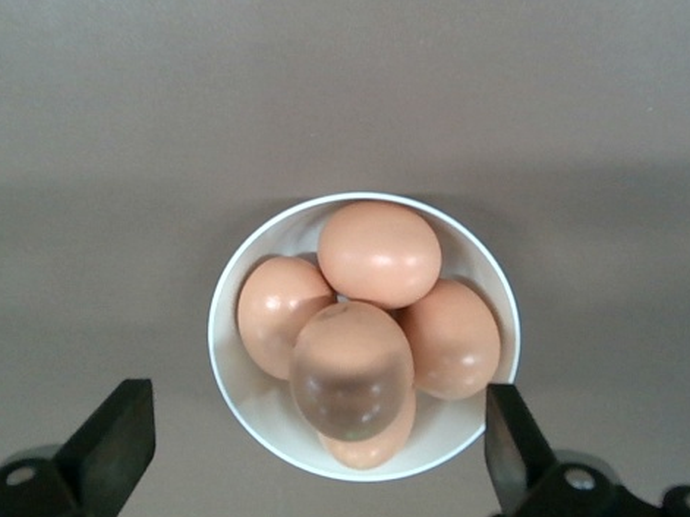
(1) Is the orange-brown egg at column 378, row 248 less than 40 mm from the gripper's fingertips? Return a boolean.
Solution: false
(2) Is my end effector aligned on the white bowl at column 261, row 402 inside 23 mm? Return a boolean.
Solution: false
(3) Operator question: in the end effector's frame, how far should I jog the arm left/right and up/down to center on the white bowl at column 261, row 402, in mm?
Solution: left: 29 mm / down: 34 mm
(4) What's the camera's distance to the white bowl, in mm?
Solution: 229 mm
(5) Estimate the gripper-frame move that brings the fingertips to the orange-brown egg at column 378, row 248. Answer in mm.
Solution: right: 17 mm / up: 34 mm / forward: 41 mm
